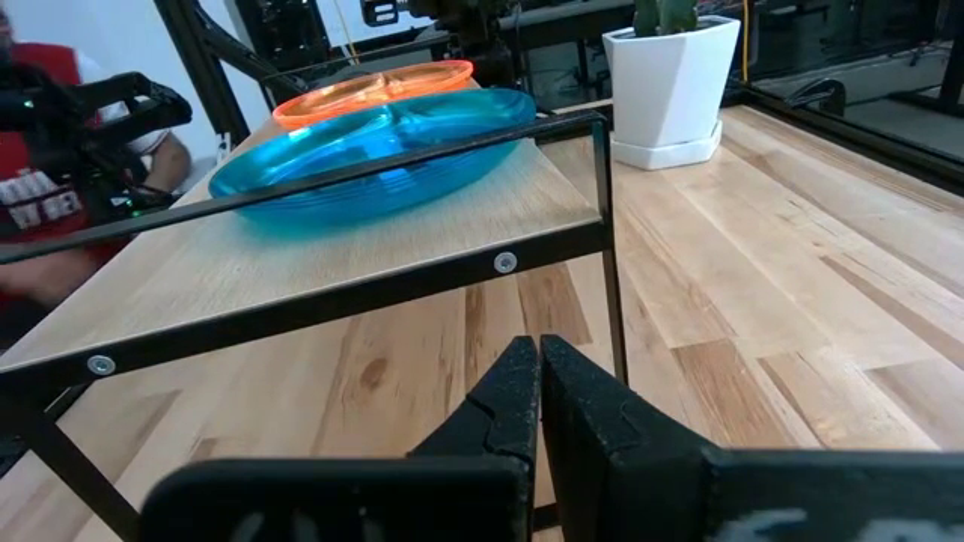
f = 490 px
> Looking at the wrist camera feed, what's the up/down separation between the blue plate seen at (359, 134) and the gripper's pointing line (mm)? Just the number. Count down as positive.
-31
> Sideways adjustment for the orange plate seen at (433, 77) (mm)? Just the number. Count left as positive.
+61
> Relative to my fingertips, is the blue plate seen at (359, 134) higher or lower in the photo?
higher
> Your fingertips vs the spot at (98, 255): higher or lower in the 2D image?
lower
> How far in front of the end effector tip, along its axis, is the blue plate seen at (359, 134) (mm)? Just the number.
184
